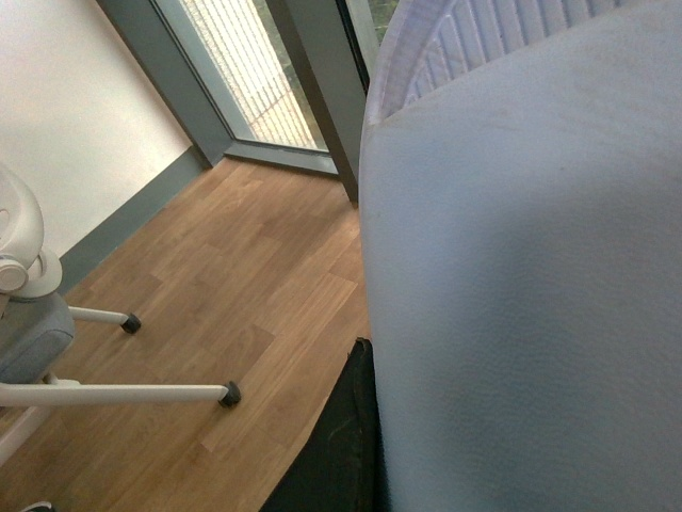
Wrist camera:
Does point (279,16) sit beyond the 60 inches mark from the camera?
nope
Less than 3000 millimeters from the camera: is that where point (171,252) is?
yep
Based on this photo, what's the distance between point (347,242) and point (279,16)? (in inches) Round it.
Straight line: 21 inches.
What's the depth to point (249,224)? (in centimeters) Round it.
About 133 centimeters from the camera.
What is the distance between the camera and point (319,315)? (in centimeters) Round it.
Around 100 centimeters.
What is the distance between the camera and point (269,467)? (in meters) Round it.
0.79 meters from the camera.
